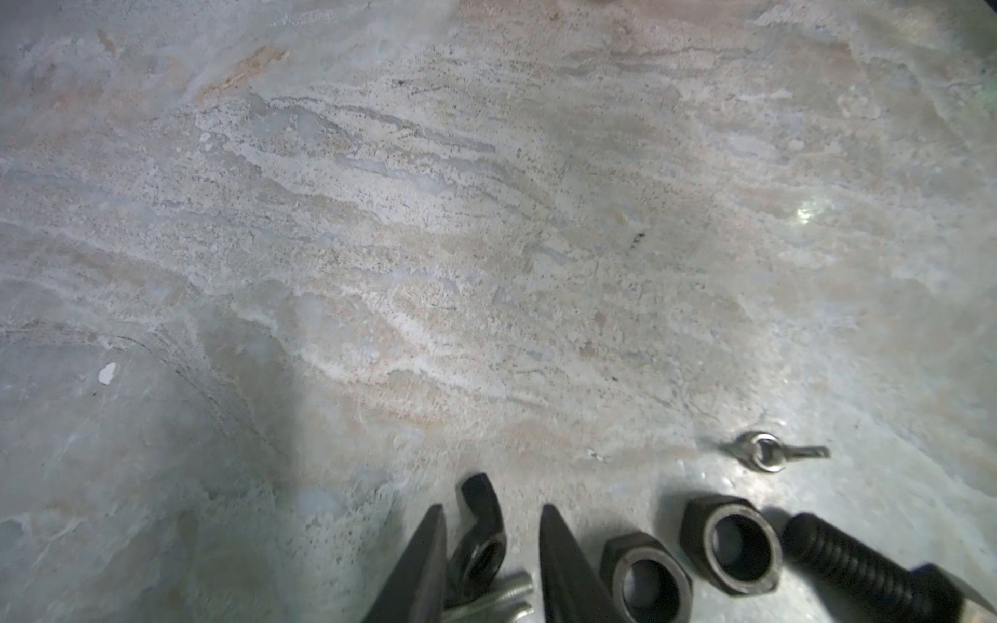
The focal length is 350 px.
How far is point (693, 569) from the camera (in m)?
0.11
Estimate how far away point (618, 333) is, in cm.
13.6
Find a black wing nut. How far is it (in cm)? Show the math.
Pixel: (479, 539)
Endpoints: (460, 540), (506, 546)
Span in the image = √((506 - 460)² + (546 - 540)²) = 46 px
Physical span ≈ 1.5 cm
Depth = focal length × physical span / span in the image = 350 × 1.5 / 46 = 11.4 cm
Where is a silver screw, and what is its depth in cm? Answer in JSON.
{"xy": [488, 598], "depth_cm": 11.2}
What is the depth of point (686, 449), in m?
0.12
